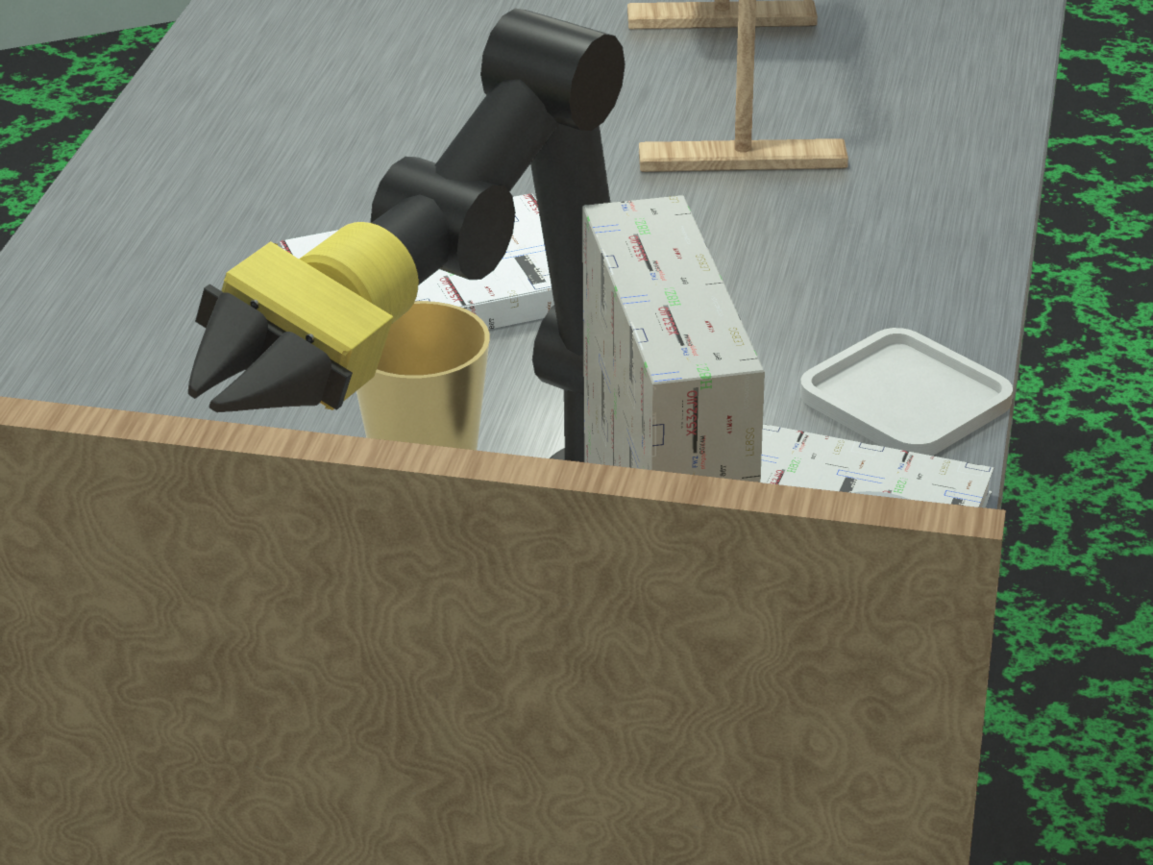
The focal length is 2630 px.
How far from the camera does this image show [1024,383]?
10.790 feet

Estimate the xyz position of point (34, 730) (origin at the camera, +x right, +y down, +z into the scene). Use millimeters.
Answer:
(-248, 136, 1203)

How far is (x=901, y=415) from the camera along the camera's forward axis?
5.733 ft

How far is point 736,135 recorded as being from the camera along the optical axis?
2026mm

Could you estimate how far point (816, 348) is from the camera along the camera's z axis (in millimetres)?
1822

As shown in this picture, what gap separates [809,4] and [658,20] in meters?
0.131

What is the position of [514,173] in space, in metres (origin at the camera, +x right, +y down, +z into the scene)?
(-0.034, -0.141, 1.439)

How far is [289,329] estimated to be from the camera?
1315 mm

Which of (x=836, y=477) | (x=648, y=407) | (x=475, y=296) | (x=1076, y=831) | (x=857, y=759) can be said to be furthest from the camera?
(x=1076, y=831)

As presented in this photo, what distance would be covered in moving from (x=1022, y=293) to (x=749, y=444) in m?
0.619

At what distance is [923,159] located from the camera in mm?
2044

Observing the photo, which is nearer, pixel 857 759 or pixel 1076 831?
pixel 857 759

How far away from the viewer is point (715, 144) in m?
2.041

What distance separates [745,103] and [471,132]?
1.995 feet

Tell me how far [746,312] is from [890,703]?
0.795 meters

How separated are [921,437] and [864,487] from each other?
3.15 inches

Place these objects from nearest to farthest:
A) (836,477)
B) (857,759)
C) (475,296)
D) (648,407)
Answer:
1. (857,759)
2. (648,407)
3. (836,477)
4. (475,296)

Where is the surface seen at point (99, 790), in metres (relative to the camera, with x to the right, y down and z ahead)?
(-0.220, 0.165, 1.216)

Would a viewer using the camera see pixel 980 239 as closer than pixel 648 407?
No

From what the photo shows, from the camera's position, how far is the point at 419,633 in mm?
1122

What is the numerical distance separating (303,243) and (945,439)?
1.625 ft

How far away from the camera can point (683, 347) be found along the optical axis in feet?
4.295
